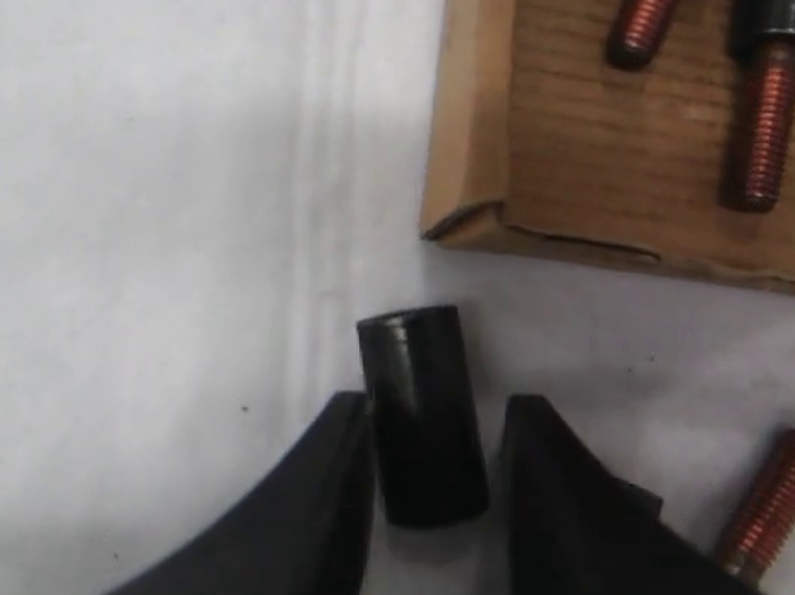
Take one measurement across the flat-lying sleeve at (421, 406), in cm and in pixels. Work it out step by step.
True span ~ 3.4 cm
Edge pixels: (404, 310), (442, 526)
Span in the image = sqrt((442 - 404)**2 + (526 - 310)**2) = 219 px
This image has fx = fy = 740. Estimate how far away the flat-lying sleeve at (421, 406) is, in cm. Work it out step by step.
Distance from the camera = focal length * true span / span in the image = 740 * 3.4 / 219 = 11.5 cm
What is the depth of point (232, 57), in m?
0.132
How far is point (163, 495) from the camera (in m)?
0.123
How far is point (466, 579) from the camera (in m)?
0.131
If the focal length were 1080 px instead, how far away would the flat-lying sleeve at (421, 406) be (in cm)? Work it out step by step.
Distance from the camera = focal length * true span / span in the image = 1080 * 3.4 / 219 = 16.8 cm
